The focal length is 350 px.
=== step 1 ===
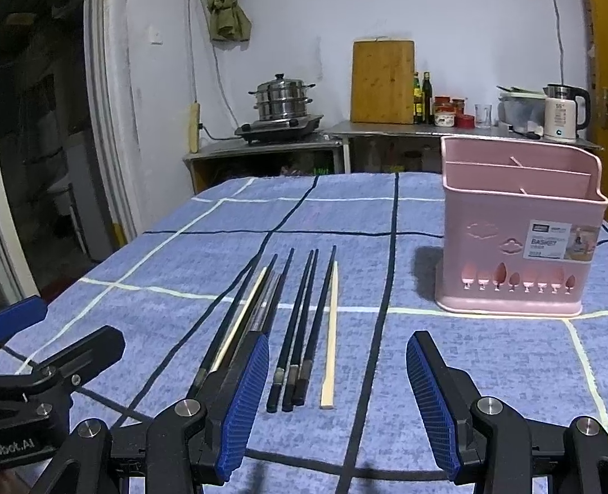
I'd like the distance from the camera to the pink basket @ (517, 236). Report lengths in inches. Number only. 9.3
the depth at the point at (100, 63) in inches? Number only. 42.8
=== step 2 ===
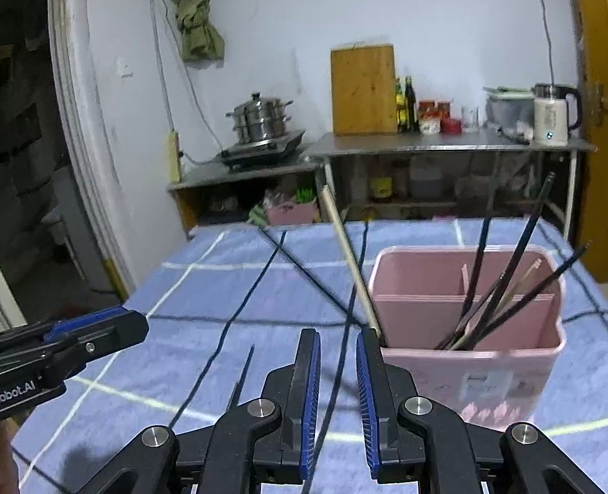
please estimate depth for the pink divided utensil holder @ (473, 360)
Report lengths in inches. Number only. 8.1
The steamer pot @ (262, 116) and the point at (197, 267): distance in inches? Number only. 39.2
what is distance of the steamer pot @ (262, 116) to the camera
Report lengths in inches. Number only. 56.3
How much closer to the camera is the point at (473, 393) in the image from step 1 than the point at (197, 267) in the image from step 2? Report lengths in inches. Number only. 22.2
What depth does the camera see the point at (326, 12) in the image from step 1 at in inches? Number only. 59.1
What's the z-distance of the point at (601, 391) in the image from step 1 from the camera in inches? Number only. 6.3
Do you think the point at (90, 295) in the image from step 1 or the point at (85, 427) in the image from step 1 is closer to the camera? point at (85, 427) in the image from step 1
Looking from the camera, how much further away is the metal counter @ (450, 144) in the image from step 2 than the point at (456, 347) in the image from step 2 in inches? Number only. 38.1
